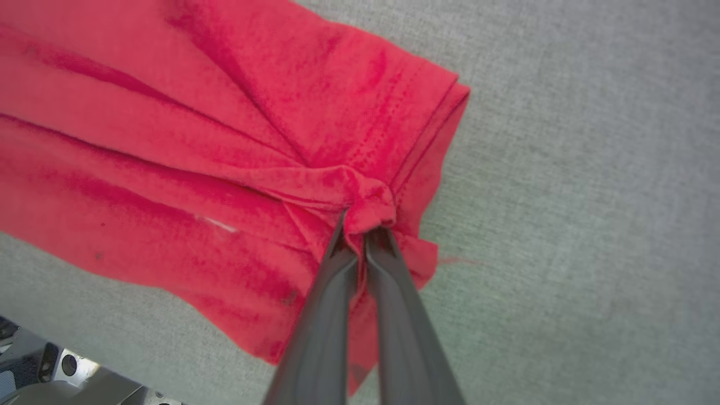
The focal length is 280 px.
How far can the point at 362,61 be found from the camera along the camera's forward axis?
0.329ft

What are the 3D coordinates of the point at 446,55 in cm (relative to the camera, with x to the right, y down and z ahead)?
(3.3, -5.4, 10.2)

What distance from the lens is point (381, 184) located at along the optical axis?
9.7 cm

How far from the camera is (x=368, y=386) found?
112 millimetres

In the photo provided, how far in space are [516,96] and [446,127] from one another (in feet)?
0.097

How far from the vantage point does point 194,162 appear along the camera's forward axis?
0.335 feet

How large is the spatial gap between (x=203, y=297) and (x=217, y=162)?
0.176 ft

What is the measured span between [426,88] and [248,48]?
6.7 centimetres

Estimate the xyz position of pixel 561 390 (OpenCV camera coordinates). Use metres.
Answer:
(0.082, 0.077, 0.106)

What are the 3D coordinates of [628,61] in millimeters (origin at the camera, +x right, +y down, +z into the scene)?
(105, -54, 101)

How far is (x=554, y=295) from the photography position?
104 mm

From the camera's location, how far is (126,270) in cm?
10.8

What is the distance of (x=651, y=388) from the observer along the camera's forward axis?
10.3 centimetres

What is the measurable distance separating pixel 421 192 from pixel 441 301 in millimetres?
43

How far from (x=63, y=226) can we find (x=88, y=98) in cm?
5.3

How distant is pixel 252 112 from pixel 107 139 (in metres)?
0.059

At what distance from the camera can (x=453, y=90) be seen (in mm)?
99

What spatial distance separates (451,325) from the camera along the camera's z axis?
10.7 centimetres
